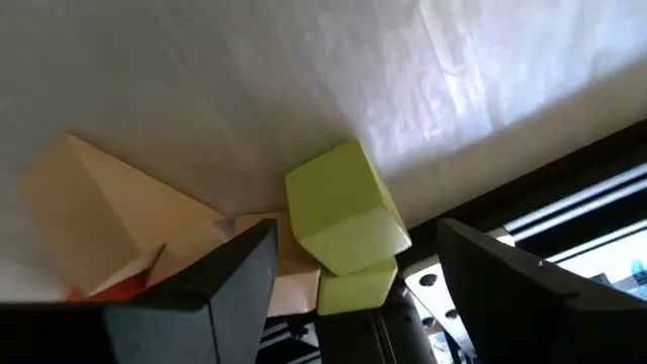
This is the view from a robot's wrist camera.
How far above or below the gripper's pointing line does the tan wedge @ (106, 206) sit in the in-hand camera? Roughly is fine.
Up by 14 mm
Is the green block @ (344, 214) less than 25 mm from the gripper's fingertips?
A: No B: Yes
B
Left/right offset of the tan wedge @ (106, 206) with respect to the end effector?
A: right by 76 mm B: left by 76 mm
B
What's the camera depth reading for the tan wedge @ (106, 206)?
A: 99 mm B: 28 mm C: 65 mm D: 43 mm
A
